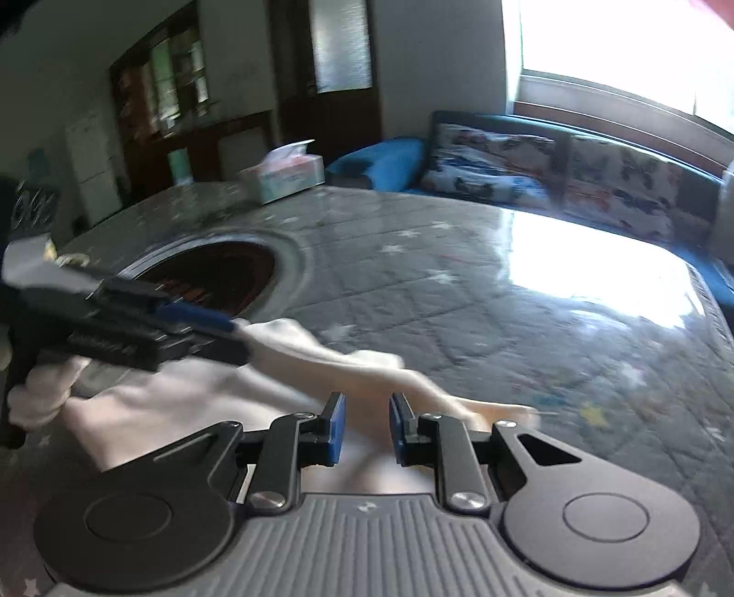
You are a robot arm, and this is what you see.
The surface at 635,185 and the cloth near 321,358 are 175 centimeters apart.
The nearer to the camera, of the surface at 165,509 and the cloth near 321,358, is the surface at 165,509.
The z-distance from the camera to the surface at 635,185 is 115 centimeters.
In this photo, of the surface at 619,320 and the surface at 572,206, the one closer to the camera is the surface at 619,320.
